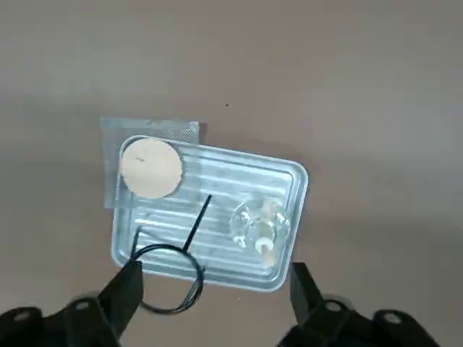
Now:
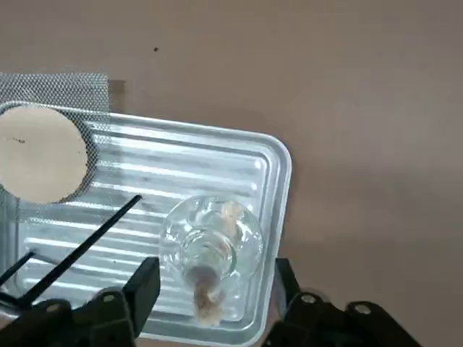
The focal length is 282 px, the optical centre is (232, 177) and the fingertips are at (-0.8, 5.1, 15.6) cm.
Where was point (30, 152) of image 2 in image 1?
[147, 167]
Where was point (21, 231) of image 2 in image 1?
[133, 215]
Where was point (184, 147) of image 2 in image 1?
[239, 166]
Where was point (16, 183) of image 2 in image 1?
[137, 185]
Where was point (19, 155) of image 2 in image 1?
[140, 168]
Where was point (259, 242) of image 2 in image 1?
[289, 225]
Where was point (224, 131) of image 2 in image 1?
[265, 158]
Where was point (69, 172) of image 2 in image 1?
[170, 179]
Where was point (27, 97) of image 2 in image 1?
[147, 133]
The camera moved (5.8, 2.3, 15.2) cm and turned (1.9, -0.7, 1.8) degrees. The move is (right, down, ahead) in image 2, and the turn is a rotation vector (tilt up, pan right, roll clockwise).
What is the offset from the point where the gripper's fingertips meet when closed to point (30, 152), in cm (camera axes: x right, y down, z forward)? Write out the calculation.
In image 1: (147, 167)
Lens distortion: small
With the camera's turn undone = (147, 167) rotated by (-1.9, 0.7, -1.8) degrees = (151, 179)
Disparity in x = 151 - 30 = 121 px
Pixels from centre = 151 - 232 = -81 px
Depth = (focal length * move right - pixels from centre * move ahead) / disparity = (282 * 5.8 - (-81) * 15.2) / 121 = (1635.6 - (-1231.2)) / 121 = 2866.8 / 121 = 23.7 cm
Right of the camera: about -17.3 cm
Down from the camera: about -2.1 cm
Offset = (right, down, depth) - fingertips = (-17.3, -2.1, 23.7) - (-0.8, 5.1, 15.6) = (-16.5, -7.2, 8.1) cm
Between the fingers? no
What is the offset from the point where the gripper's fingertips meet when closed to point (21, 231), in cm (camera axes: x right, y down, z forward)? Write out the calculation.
In image 1: (133, 215)
Lens distortion: small
With the camera's turn undone = (133, 215) rotated by (-1.9, 0.7, -1.8) degrees = (138, 227)
Disparity in x = 138 - 21 = 117 px
Pixels from centre = 138 - 232 = -94 px
Depth = (focal length * move right - pixels from centre * move ahead) / disparity = (282 * 5.8 - (-94) * 15.2) / 117 = (1635.6 - (-1428.8)) / 117 = 3064.4 / 117 = 26.2 cm
Right of the camera: about -19.9 cm
Down from the camera: about 5.1 cm
Offset = (right, down, depth) - fingertips = (-19.9, 5.1, 26.2) - (-0.8, 5.1, 15.6) = (-19.1, 0.0, 10.6) cm
Between the fingers? no
